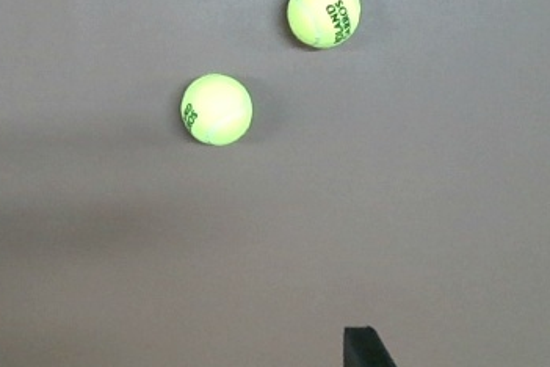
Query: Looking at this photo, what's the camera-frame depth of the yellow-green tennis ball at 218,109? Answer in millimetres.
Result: 563 mm.
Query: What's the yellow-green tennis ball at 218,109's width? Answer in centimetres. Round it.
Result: 6 cm.
